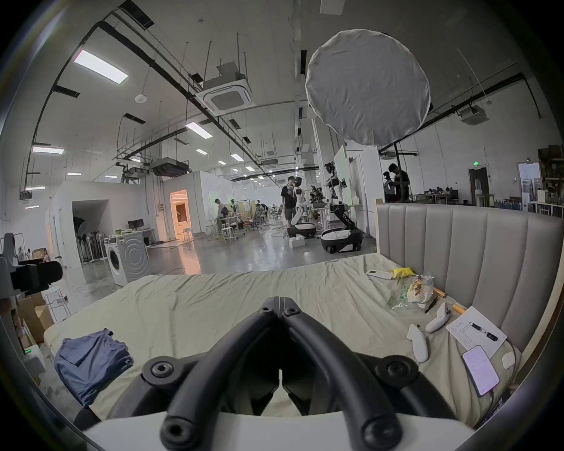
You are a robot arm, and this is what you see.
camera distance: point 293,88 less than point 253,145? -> Yes
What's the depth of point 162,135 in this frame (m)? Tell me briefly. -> It's 5.5 metres away.
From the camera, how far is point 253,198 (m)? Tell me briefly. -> The camera is 7.4 metres from point 253,198.
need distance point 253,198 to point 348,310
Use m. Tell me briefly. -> About 7.2 metres apart.
